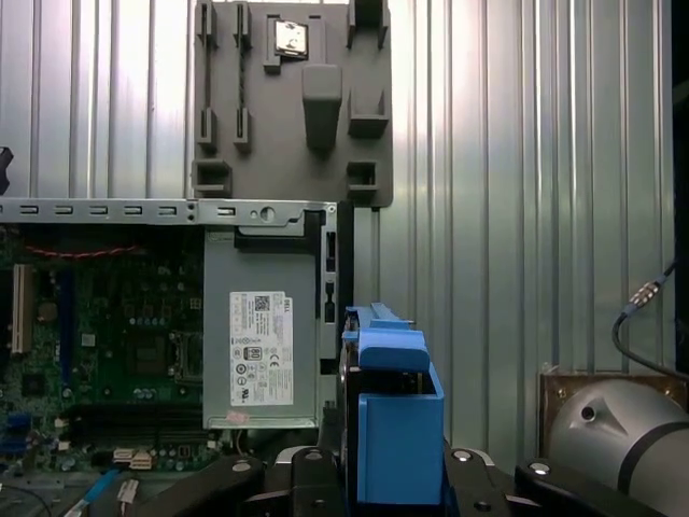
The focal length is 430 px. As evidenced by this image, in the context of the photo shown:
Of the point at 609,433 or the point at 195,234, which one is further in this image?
the point at 609,433

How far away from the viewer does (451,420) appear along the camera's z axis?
1.506 ft

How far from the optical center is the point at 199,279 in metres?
0.43

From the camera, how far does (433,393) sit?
0.11m

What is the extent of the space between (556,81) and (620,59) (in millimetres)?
82

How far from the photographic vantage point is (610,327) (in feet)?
1.55

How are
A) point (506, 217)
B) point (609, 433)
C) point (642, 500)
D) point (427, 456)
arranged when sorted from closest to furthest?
point (427, 456) → point (642, 500) → point (609, 433) → point (506, 217)

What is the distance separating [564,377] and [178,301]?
0.42 meters

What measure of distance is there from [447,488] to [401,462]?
0.01 meters

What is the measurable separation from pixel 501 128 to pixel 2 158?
0.46 meters

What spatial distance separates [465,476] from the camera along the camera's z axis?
0.333 feet

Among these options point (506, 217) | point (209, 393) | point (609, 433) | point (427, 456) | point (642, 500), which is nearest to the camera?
point (427, 456)

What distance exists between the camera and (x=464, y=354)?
46.2 centimetres

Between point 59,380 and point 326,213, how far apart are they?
0.34 metres

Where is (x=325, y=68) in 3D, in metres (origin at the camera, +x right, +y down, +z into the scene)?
(-0.014, -0.144, 0.312)

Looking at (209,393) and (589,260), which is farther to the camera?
(589,260)

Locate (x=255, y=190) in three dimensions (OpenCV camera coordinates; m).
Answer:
(-0.093, -0.078, 0.446)

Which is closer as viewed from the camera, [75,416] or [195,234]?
[195,234]

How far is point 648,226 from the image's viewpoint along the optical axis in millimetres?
478

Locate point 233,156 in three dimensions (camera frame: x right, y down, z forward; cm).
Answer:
(-11.7, -11.2, 44.4)

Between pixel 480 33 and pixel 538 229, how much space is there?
22.9cm

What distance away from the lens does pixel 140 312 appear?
42.6cm

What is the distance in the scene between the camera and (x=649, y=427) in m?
0.38
